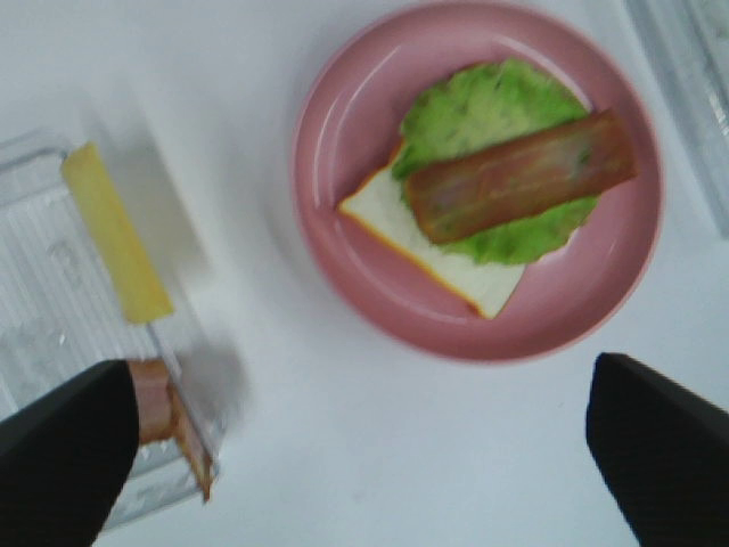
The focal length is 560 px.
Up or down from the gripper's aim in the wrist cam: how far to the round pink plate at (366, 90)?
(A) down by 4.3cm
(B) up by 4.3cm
B
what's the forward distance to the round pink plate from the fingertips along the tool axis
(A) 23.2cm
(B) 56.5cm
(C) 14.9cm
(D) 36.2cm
A
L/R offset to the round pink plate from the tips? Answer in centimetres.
Right by 0.6cm
